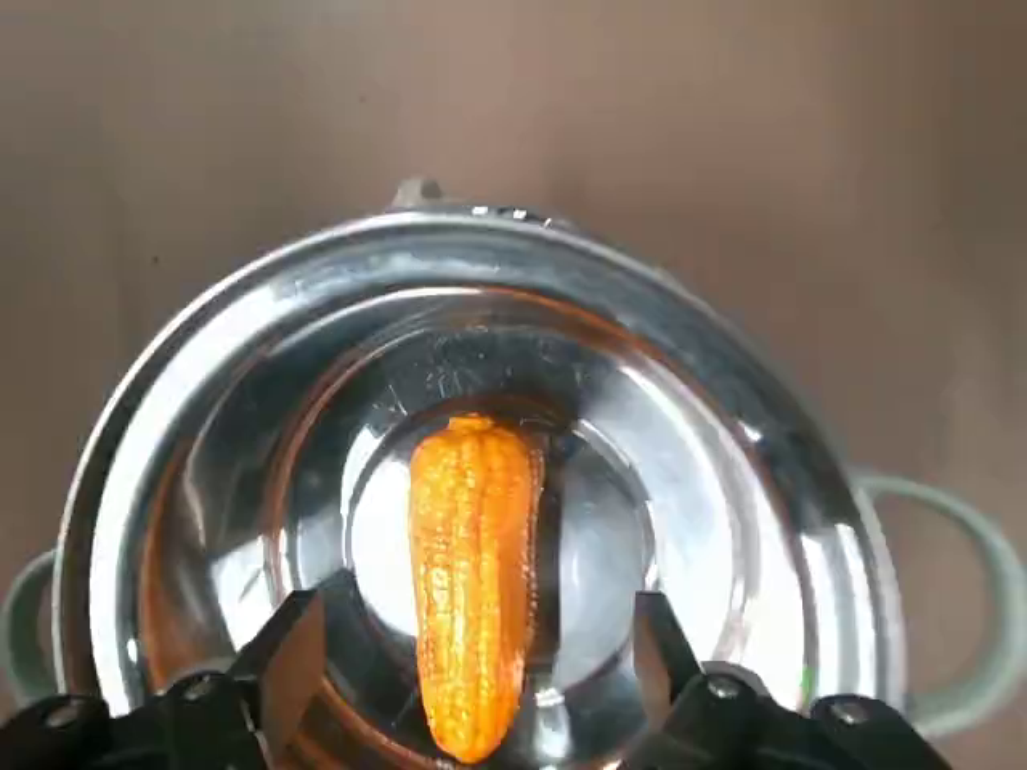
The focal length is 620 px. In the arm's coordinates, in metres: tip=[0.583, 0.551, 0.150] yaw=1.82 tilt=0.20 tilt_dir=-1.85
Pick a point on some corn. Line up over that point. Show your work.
Corn: pixel (474, 547)
Spot straight below the gripper: (521, 543)
Offset right in the picture ≈ -0.014 m
Offset up in the picture ≈ 0.001 m
Picture right, in the arm's axes = (cos(yaw), sin(yaw)) = (cos(1.82), sin(1.82)) = (-0.247, 0.969)
Picture up, in the arm's axes = (-sin(yaw), cos(yaw)) = (-0.969, -0.247)
Move = offset right × picture right + offset up × picture up = -0.014 × (-0.247, 0.969) + 0.001 × (-0.969, -0.247) = (0.002, -0.014) m
New position = tip + move = (0.583, 0.551) + (0.002, -0.014) = (0.585, 0.537) m
Length of the move = √(0.002² + (-0.014)²) = 0.014 m
Lined up before moving (within 0.02 m)? 0.014 < 0.02, so yes
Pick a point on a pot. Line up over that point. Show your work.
Pot: pixel (211, 417)
Spot straight below the gripper: (521, 543)
Offset right in the picture ≈ -0.097 m
Offset up in the picture ≈ 0.044 m
Picture right, in the arm's axes = (cos(yaw), sin(yaw)) = (cos(1.82), sin(1.82)) = (-0.247, 0.969)
Picture up, in the arm's axes = (-sin(yaw), cos(yaw)) = (-0.969, -0.247)
Move = offset right × picture right + offset up × picture up = -0.097 × (-0.247, 0.969) + 0.044 × (-0.969, -0.247) = (-0.019, -0.105) m
New position = tip + move = (0.583, 0.551) + (-0.019, -0.105) = (0.564, 0.446) m
Length of the move = √((-0.019)² + (-0.105)²) = 0.107 m
Lined up before moving (within 0.02 m)? 0.107 ≥ 0.02, so no
